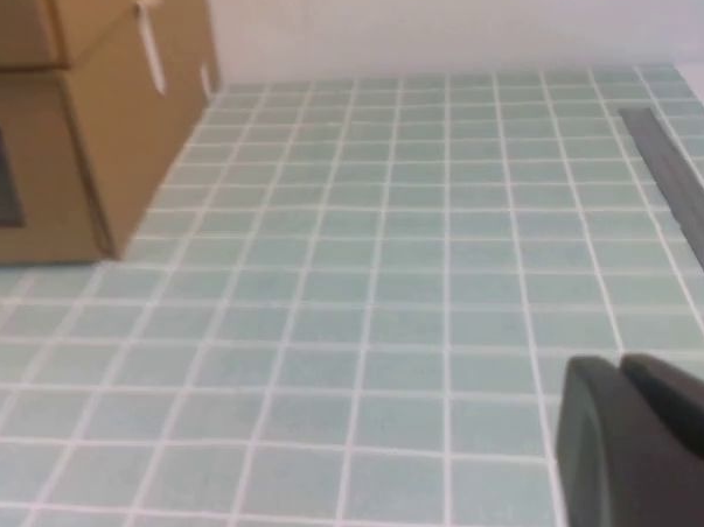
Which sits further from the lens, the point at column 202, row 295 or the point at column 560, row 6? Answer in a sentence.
It would be the point at column 560, row 6.
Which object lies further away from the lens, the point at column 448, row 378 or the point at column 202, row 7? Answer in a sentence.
I think the point at column 202, row 7.
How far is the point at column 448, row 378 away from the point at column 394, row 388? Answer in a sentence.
That's roughly 3.1 centimetres.
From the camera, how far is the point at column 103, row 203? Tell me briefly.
48.6 centimetres.
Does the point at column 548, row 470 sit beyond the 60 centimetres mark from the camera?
No.
